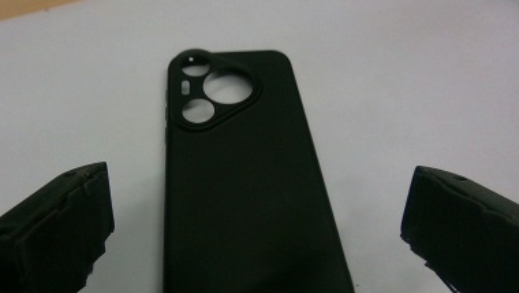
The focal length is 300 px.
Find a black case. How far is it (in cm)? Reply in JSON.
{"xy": [247, 199], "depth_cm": 13.9}
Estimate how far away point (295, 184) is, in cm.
14.4
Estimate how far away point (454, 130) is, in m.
0.174
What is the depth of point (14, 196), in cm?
14.8
